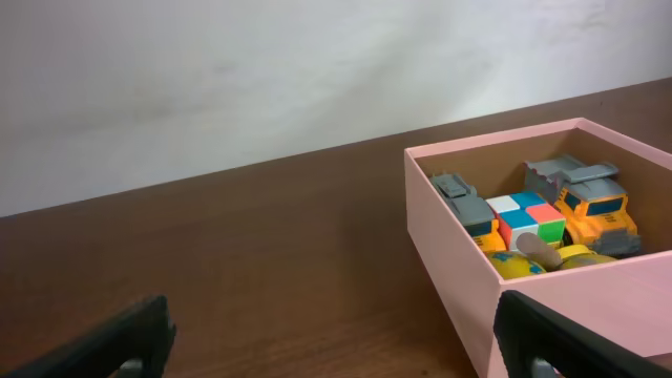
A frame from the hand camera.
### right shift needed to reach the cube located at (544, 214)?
yep

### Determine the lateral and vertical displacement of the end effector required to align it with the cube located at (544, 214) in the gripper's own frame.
right by 18.7 centimetres and down by 8.2 centimetres

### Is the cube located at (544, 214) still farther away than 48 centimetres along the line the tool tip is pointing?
nope

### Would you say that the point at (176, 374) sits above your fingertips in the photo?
nope

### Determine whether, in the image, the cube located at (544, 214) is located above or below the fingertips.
above

